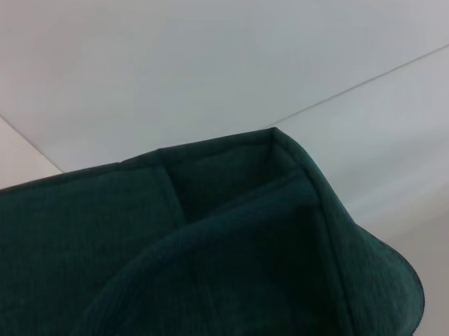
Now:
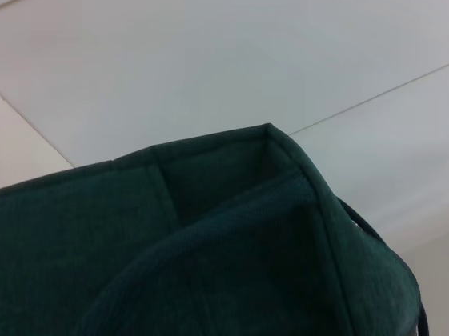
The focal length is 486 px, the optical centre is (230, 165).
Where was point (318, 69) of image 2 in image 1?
[308, 52]
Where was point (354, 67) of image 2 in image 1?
[344, 51]
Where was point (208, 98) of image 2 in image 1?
[194, 83]
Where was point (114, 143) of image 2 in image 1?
[96, 130]
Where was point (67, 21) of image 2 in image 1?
[43, 0]
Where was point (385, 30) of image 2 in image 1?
[377, 13]
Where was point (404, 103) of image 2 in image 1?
[394, 88]
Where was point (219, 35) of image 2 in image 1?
[206, 17]
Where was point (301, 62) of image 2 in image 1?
[290, 45]
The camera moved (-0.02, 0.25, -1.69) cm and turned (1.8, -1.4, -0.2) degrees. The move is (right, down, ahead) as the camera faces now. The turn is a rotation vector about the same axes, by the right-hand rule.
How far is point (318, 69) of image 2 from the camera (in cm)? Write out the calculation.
Same point in image 1: (308, 52)
Lens distortion: small
Corrected for the turn = (308, 52) rotated by (-1.8, 1.4, 0.2) degrees = (320, 68)
Parallax in x = 320 − 318 = 2 px, too small to triangulate
Depth by eye ≈ 60.8 cm
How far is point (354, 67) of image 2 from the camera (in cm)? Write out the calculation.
Same point in image 1: (344, 51)
Lens distortion: small
Corrected for the turn = (344, 51) rotated by (-1.8, 1.4, 0.2) degrees = (356, 67)
Parallax in x = 356 − 354 = 2 px, too small to triangulate
Depth by eye ≈ 63.1 cm
